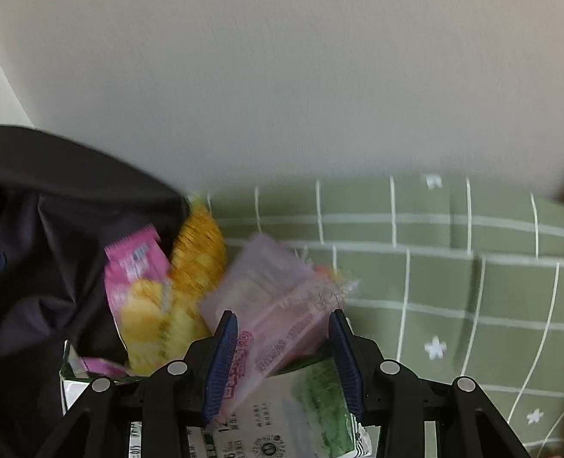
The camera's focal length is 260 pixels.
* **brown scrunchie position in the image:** not in the image
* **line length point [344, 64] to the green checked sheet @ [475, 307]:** 0.143 m
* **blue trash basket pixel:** no blue trash basket in view
